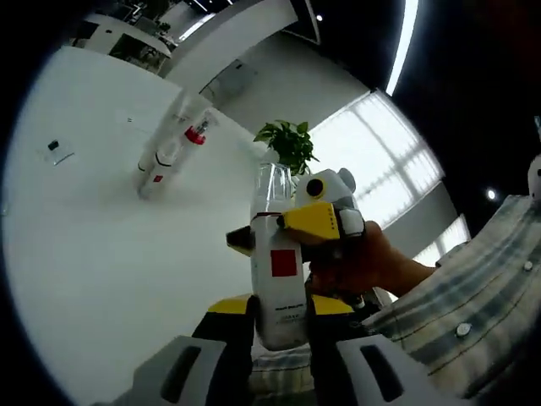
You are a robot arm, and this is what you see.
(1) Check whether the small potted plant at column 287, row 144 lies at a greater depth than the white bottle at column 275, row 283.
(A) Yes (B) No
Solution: (A) Yes
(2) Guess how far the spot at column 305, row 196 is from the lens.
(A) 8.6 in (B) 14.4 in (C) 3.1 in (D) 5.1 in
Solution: (A) 8.6 in
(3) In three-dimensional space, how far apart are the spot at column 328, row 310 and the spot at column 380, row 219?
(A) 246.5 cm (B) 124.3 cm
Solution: (A) 246.5 cm
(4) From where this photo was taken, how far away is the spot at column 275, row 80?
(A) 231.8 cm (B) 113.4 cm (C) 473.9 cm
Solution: (A) 231.8 cm
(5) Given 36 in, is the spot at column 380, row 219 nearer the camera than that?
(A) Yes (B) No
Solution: (B) No
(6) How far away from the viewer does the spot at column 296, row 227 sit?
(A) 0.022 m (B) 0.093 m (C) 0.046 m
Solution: (B) 0.093 m
